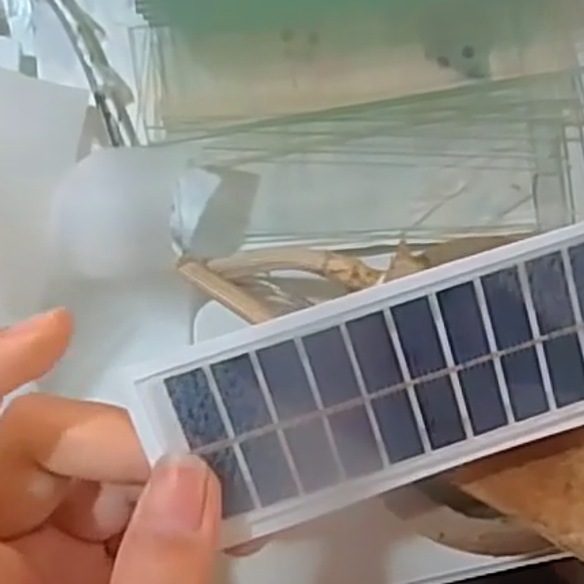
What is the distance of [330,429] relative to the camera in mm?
196

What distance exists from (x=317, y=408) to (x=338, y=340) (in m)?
0.017

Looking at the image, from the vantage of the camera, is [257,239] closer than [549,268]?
No

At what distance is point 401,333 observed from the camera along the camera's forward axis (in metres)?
0.188

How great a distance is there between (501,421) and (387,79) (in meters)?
0.131

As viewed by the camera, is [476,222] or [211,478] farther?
[476,222]

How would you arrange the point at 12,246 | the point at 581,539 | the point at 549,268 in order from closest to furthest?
1. the point at 549,268
2. the point at 581,539
3. the point at 12,246

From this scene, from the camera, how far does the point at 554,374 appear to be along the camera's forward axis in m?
0.194

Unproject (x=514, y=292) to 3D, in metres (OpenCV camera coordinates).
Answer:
(0.051, 0.000, 0.186)

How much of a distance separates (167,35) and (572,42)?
140 millimetres

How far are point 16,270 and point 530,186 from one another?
168mm

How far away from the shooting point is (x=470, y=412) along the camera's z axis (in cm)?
19.6

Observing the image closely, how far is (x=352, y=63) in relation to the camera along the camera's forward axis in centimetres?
28.0

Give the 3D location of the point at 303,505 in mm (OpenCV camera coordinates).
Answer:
(3, 51, 203)

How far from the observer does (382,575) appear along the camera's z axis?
0.273 m

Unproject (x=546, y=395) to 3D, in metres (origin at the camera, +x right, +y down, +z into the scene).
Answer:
(0.061, 0.025, 0.196)

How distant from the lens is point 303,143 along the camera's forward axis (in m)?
0.277

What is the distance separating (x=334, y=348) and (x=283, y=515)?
45mm

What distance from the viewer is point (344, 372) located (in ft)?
0.625

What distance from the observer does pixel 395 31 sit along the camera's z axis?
0.279 metres

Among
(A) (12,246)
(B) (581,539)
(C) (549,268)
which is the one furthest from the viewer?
(A) (12,246)

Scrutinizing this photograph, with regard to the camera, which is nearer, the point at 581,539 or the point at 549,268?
the point at 549,268
